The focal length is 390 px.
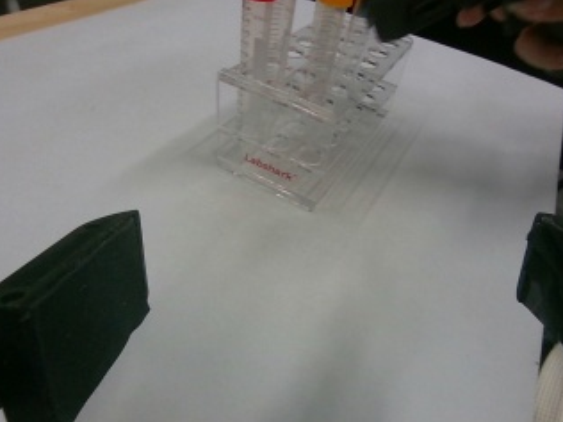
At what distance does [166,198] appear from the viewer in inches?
10.11

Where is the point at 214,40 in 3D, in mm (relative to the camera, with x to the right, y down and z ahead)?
(-73, -188, 429)

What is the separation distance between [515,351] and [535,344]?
14 millimetres

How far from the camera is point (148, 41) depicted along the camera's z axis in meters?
0.407

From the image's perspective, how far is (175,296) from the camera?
208mm

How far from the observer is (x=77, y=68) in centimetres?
35.5

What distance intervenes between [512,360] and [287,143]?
0.585ft

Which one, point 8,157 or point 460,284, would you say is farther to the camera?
point 8,157

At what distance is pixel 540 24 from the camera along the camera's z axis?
0.686 ft

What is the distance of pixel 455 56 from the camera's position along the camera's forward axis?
0.483 metres

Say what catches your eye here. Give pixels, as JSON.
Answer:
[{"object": "clear rack", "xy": [310, 132]}]

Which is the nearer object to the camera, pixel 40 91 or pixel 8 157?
pixel 8 157

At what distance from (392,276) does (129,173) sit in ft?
0.614

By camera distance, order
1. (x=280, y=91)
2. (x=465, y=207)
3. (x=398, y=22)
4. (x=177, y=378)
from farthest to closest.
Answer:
(x=465, y=207), (x=280, y=91), (x=398, y=22), (x=177, y=378)

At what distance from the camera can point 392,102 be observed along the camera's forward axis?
38.2 cm

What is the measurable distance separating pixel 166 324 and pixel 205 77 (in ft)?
0.841

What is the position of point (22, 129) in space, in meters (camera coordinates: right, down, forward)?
(-0.189, -0.060, 0.288)

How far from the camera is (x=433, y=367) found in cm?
19.3
